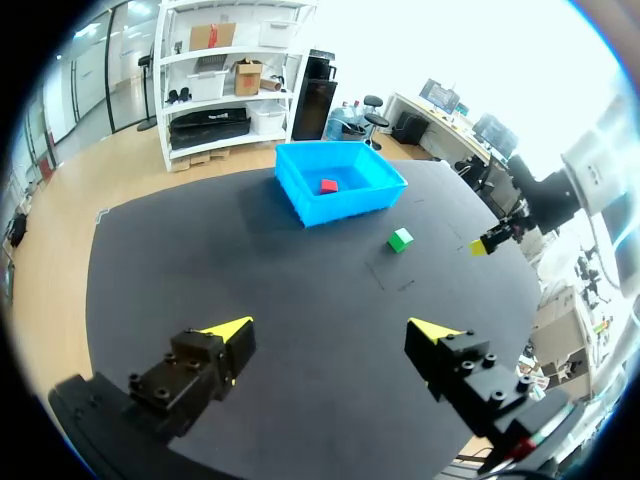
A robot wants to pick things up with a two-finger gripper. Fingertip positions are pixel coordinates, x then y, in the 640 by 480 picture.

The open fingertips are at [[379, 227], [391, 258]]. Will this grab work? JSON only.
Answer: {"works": false, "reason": "slips"}

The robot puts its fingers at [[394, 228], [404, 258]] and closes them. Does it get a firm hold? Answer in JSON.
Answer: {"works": true}

